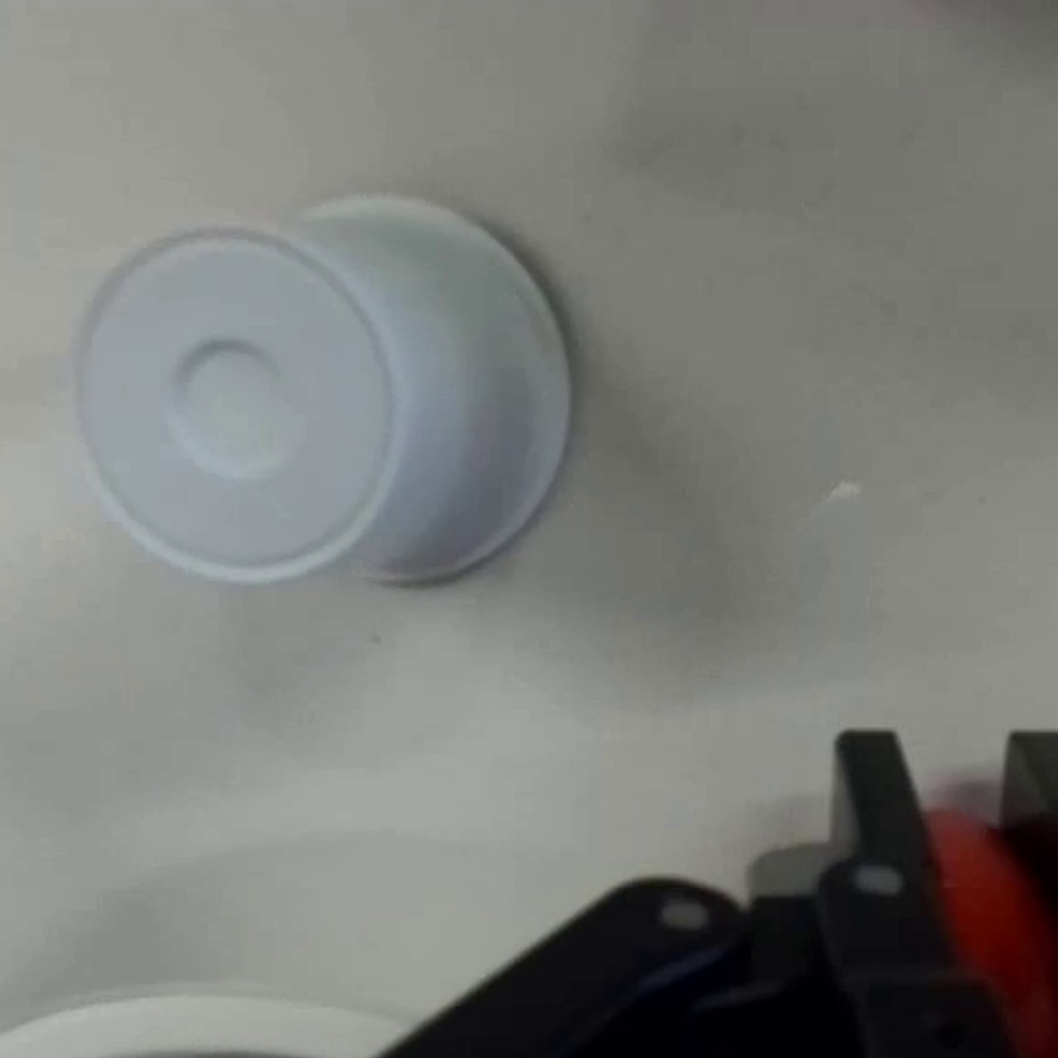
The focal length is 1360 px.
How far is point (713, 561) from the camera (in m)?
0.180
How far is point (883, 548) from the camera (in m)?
0.176
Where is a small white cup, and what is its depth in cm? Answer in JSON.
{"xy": [326, 363], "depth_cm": 13.5}
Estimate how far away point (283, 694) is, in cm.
19.3
